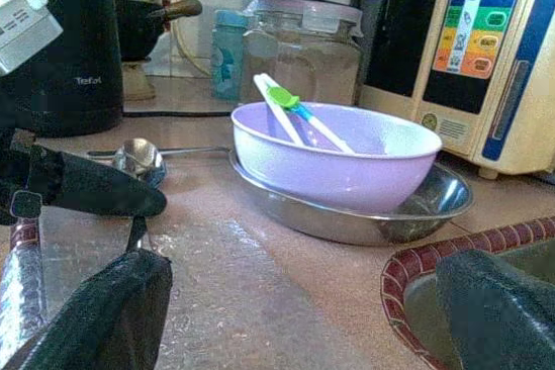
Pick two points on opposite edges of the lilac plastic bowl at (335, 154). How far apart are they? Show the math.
Real size ~ 12.4 cm
Edge pixels: (234, 133), (424, 174)
Size in the image = sqrt((424 - 234)**2 + (174 - 133)**2) = 194 px
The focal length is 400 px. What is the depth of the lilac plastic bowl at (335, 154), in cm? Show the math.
Distance from the camera = focal length * real size / size in the image = 400 * 12.4 / 194 = 25.6 cm
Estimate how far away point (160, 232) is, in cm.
25.5
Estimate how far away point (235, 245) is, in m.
0.250
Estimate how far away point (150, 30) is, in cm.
56.0
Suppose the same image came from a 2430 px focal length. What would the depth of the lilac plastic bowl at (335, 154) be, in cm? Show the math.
Distance from the camera = focal length * real size / size in the image = 2430 * 12.4 / 194 = 155.3 cm
